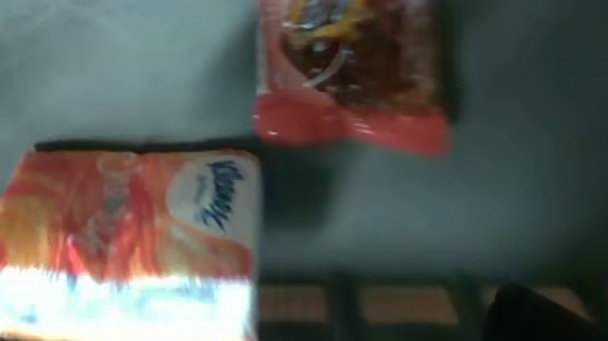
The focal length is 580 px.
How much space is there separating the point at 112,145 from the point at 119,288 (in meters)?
0.054

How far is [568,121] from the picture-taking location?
17.4 cm

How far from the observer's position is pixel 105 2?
150 millimetres

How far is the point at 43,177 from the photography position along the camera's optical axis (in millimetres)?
153

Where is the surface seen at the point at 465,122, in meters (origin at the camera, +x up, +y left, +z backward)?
(0.014, -0.045, -0.172)

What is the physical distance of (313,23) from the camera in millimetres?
144

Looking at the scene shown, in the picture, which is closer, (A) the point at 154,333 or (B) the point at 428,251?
(A) the point at 154,333

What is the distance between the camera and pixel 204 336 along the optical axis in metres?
0.141

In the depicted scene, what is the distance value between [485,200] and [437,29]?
0.057 metres

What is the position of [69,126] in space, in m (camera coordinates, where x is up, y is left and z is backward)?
(0.013, 0.072, -0.167)

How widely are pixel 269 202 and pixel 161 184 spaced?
1.46 inches

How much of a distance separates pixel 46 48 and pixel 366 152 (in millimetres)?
99

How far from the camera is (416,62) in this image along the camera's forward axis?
0.153 m

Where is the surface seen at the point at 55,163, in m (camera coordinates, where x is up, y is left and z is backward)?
(0.002, 0.073, -0.160)

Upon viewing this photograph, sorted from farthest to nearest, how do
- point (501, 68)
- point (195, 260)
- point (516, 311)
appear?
point (501, 68)
point (195, 260)
point (516, 311)

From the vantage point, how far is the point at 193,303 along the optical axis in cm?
13.6

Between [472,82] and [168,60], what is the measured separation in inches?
3.33

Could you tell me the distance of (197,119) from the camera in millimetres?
167

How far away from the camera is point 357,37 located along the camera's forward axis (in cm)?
14.7

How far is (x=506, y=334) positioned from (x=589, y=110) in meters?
0.098

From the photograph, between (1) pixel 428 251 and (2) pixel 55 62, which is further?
(1) pixel 428 251

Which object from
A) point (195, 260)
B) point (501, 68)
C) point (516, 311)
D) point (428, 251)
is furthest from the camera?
point (428, 251)

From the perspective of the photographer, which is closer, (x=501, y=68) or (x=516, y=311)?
(x=516, y=311)
